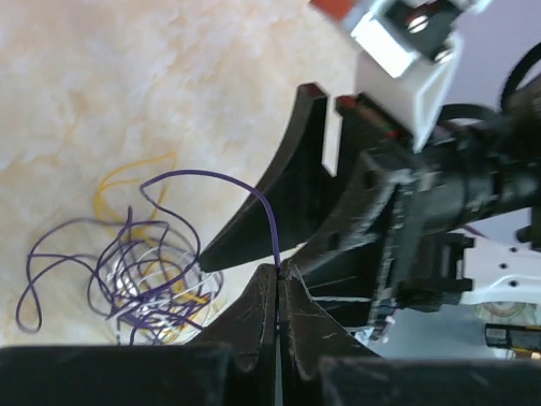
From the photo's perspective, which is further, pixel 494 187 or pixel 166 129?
pixel 166 129

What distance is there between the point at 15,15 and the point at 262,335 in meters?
0.337

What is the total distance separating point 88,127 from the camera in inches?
13.36

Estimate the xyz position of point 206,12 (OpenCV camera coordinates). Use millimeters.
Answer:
(-66, -196, 439)

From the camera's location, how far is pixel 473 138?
0.701 ft

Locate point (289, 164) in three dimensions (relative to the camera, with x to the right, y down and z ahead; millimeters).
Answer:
(10, -21, 230)

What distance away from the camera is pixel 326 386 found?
1.30 inches

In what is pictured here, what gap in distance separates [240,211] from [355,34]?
4.64 inches

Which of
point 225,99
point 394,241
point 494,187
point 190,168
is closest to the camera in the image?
point 394,241

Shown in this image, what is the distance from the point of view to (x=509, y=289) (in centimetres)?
41.1

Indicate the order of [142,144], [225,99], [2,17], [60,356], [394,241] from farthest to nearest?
[225,99] > [142,144] > [2,17] > [394,241] > [60,356]

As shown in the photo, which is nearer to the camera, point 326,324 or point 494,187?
point 326,324

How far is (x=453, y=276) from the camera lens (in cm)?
42.9

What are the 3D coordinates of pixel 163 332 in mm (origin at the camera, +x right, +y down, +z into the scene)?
(-93, 113, 362)

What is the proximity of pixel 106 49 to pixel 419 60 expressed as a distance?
0.283 m

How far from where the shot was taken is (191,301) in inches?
15.14

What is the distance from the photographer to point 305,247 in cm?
19.6

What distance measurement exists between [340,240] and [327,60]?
1.476 feet

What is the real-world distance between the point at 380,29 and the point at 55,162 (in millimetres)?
261

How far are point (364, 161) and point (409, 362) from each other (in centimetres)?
14.7

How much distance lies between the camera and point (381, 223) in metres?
0.182

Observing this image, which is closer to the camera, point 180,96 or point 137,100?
point 137,100

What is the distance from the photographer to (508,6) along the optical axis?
1.832 feet
